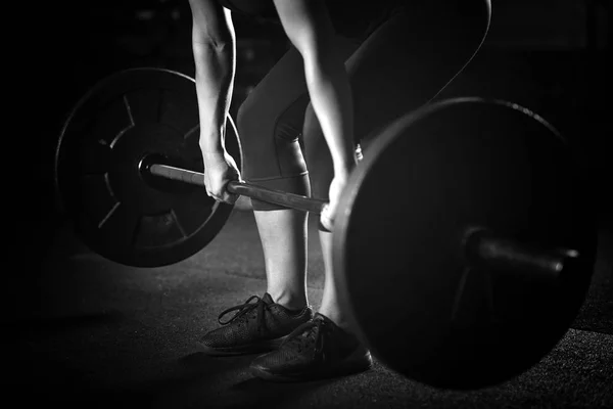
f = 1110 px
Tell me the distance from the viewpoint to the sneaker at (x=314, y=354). about 1.975 metres
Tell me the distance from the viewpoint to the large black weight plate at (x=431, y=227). about 1.722 metres
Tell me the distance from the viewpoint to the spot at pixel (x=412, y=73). about 1.956 metres
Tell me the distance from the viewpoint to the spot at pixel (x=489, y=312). about 1.775 metres
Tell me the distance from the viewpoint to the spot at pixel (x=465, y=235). about 1.729 metres
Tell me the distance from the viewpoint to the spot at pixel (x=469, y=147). about 1.737 metres
